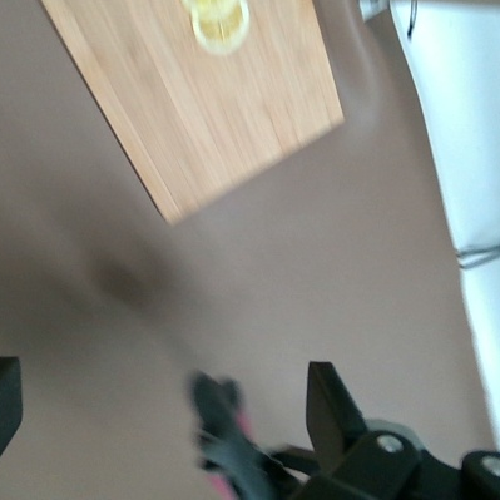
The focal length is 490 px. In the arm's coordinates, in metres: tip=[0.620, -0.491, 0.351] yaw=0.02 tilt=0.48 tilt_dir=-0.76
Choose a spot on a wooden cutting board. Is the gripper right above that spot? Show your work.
Wooden cutting board: pixel (201, 120)
Where the gripper would land: (57, 132)
Offset right in the image ≈ 0.144 m
Offset up in the image ≈ -0.001 m
Image right, in the arm's axes = (cos(yaw), sin(yaw)) = (cos(0.02), sin(0.02)) = (1.000, 0.020)
Image up, in the arm's axes = (-sin(yaw), cos(yaw)) = (-0.020, 1.000)
Move = offset right × image right + offset up × image up = 0.144 × (1.000, 0.020) + (-0.001) × (-0.020, 1.000) = (0.144, 0.002) m
Goal = tip + move = (0.620, -0.491) + (0.144, 0.002) = (0.764, -0.489) m
Length of the move = √(0.144² + 0.002²) = 0.144 m
Lined up (within 0.02 m)? 0.144 ≥ 0.02, so no
